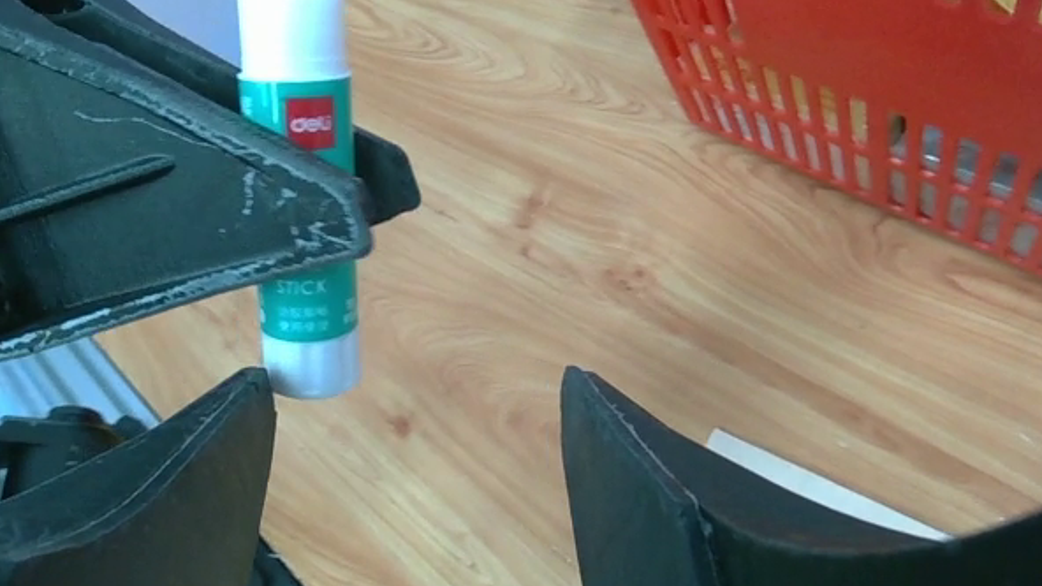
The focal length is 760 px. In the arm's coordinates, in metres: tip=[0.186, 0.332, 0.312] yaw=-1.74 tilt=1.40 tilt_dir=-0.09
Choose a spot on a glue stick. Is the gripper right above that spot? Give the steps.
Glue stick: at (289, 14)
Spot straight below the gripper: (384, 393)
Error right in the image ≈ 0.010 m (as if seen from straight overhead; perspective puts the point's pixel left of the landing spot)
Error up in the image ≈ 0.042 m
Image right, in the arm's axes = (cos(yaw), sin(yaw)) = (cos(-1.74), sin(-1.74)) = (-0.168, -0.986)
Image up, in the arm's axes = (-sin(yaw), cos(yaw)) = (0.986, -0.168)
Move = error right · image right + error up · image up = 0.010 · (-0.168, -0.986) + 0.042 · (0.986, -0.168) = (0.040, -0.017) m
Goal = tip + move = (0.186, 0.332) + (0.040, -0.017) = (0.226, 0.315) m
Distance to move = √(0.040² + (-0.017)²) = 0.043 m
Lined up (within 0.02 m)? 0.043 ≥ 0.02, so no
